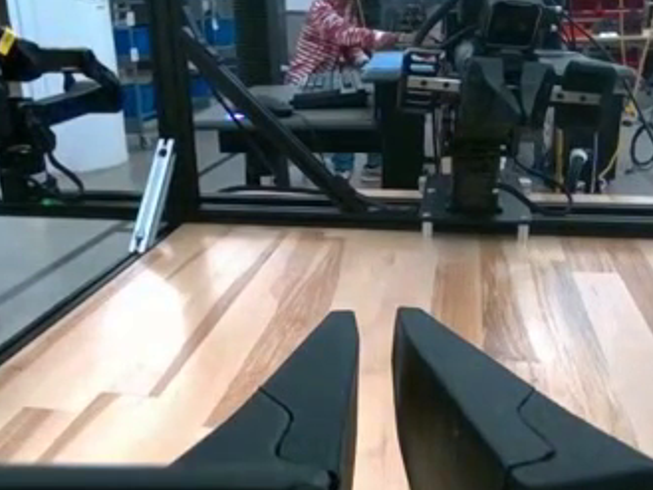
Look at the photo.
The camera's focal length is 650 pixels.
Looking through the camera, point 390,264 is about 690 mm away.
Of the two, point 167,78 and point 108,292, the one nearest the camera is point 108,292.
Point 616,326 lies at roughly 548 mm from the camera.
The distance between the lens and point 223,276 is 671 mm.
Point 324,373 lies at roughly 80 mm from the camera.
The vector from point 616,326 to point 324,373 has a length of 531 mm.
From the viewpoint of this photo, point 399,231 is 795 mm away.
